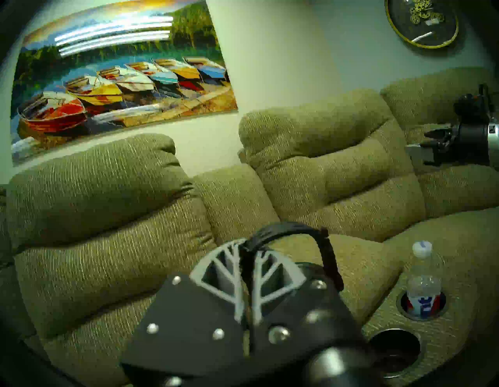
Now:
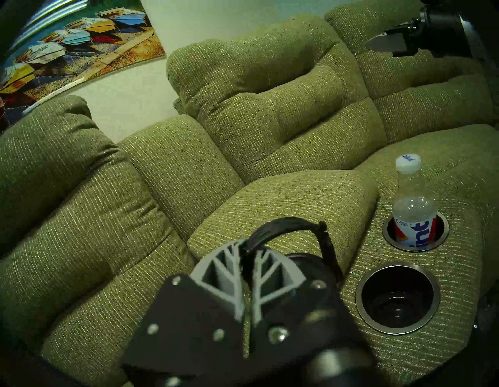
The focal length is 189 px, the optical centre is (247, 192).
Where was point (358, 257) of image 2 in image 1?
[370, 318]
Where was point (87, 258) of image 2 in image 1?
[152, 267]
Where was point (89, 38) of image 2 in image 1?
[176, 81]
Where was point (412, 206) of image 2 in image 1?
[421, 283]
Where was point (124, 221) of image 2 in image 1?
[188, 245]
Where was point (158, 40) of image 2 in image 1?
[233, 96]
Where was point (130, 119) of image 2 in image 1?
[200, 158]
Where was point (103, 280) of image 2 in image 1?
[157, 287]
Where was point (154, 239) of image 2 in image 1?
hidden
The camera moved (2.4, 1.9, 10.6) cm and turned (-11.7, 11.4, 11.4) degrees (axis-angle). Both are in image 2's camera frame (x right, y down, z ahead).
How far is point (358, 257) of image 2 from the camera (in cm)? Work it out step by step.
In image 1: (370, 318)
Lens distortion: too large to triangulate
Estimated depth ≈ 28.8 cm
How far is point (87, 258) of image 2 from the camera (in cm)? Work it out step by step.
In image 1: (152, 267)
Lens distortion: too large to triangulate
Estimated depth ≈ 32.8 cm
